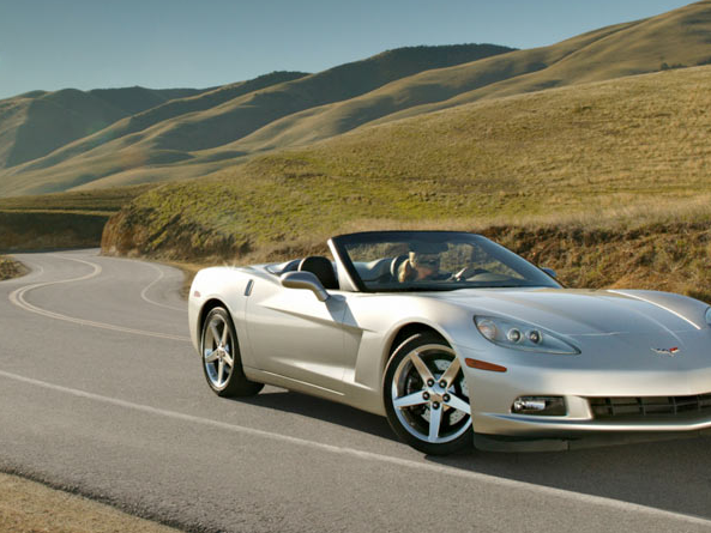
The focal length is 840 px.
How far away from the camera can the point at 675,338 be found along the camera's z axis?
16.1 ft

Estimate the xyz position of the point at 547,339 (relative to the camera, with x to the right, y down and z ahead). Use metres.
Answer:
(1.08, 0.41, 4.80)

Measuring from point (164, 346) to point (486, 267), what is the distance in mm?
5846

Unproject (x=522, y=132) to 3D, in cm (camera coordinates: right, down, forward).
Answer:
(1210, -976, 6175)

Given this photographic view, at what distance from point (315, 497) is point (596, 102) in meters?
65.3

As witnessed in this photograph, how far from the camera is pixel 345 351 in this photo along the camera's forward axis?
580cm

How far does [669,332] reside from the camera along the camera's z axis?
4.96 m

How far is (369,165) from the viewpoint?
5901 cm

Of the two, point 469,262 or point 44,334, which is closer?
point 469,262

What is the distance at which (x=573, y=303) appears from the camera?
5.34m

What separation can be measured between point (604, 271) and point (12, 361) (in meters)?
12.6

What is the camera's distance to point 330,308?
238 inches

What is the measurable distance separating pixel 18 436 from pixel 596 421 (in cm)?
392

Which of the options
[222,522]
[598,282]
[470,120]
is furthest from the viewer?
[470,120]

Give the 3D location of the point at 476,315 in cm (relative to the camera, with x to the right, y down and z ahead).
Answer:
(72, 29, 503)

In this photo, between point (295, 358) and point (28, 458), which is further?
point (295, 358)

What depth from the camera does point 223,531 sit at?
3.94m

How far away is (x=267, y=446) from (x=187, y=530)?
163 cm

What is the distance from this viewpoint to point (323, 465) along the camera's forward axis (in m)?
5.10

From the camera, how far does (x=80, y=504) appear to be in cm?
437

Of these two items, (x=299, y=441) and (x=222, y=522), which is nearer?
(x=222, y=522)

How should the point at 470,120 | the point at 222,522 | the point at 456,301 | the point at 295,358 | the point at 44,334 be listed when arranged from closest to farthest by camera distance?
the point at 222,522, the point at 456,301, the point at 295,358, the point at 44,334, the point at 470,120

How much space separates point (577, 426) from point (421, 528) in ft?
3.76
